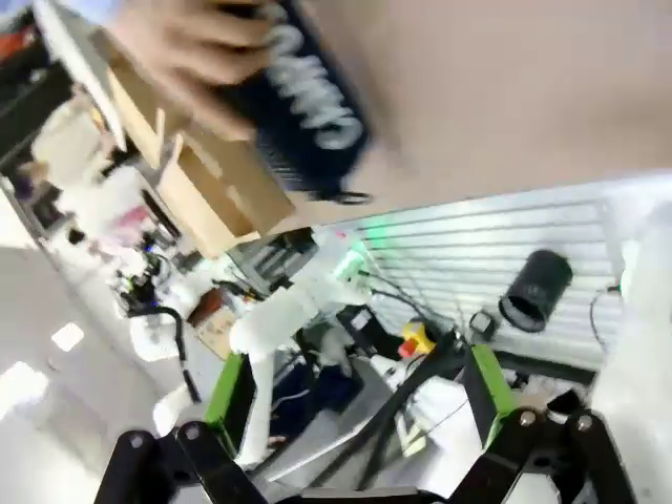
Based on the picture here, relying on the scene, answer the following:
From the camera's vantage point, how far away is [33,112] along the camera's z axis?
3922 mm

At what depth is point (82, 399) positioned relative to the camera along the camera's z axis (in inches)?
109.18

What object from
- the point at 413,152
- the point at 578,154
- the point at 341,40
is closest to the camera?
the point at 578,154

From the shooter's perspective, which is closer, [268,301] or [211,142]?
[211,142]

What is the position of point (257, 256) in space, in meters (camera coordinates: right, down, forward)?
(-0.495, -0.025, 2.416)

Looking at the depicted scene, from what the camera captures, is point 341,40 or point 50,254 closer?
point 341,40

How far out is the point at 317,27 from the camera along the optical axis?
33.6cm

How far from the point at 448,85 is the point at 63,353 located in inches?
164.19

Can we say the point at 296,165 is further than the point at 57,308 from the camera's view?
No

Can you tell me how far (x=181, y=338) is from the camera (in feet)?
3.264

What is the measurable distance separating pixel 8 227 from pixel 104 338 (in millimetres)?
2321

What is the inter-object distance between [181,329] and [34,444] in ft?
6.117

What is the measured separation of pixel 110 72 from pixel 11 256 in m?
4.393

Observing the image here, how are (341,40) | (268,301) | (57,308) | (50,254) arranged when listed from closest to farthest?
1. (341,40)
2. (268,301)
3. (57,308)
4. (50,254)

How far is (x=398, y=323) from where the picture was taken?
1101 mm

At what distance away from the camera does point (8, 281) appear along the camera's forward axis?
297.3cm

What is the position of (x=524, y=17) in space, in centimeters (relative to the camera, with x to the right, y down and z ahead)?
(12.5, -16.1, 19.6)

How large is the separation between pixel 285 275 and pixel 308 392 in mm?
941

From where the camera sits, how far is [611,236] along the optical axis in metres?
0.397

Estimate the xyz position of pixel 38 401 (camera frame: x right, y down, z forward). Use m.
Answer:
(-2.179, 1.034, 2.071)

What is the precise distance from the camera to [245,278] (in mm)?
2339

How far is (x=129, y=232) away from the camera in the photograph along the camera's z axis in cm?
370.8

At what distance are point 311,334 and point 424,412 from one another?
63.55 inches
